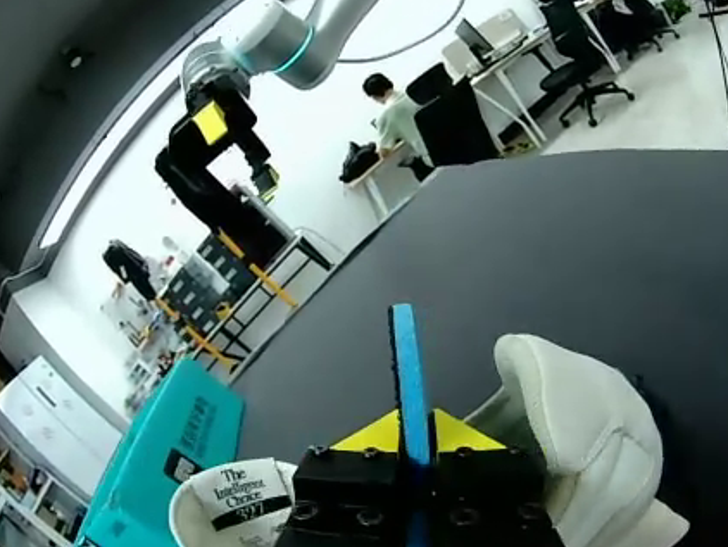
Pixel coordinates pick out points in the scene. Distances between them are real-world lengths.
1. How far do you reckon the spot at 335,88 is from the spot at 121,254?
216.8 centimetres
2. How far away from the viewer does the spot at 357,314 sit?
57.5 centimetres
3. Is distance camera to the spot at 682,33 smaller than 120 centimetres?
no
